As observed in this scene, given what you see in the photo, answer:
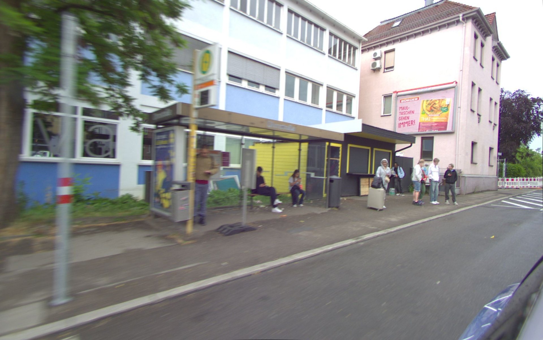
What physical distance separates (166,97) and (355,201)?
305 inches

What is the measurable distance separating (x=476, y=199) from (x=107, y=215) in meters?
15.6

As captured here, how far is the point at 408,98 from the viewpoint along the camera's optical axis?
769 inches

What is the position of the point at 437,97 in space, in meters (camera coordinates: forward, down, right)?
(18.12, -4.32, 10.98)

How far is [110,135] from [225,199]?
461 cm

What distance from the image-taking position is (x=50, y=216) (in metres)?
5.96

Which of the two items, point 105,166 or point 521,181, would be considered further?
point 521,181

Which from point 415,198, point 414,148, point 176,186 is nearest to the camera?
point 176,186

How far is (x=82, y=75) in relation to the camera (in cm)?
401

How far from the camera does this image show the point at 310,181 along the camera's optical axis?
1079 centimetres

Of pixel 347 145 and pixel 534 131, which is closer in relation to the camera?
pixel 347 145

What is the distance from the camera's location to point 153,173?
6795mm

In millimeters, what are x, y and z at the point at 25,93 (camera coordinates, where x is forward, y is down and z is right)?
(5173, -1288, -4457)

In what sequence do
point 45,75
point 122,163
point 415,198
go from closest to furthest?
point 45,75
point 122,163
point 415,198

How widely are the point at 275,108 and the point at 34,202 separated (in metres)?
10.7

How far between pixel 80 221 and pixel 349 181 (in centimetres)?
1002

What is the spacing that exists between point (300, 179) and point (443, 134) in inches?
525

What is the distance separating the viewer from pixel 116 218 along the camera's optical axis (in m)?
6.43

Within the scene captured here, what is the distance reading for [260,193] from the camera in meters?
8.54

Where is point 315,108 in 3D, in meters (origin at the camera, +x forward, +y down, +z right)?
(16.96, -3.37, 2.86)

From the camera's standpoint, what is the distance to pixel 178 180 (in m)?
5.79

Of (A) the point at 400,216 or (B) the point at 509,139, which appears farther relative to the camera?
(B) the point at 509,139

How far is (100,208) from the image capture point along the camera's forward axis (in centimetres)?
774
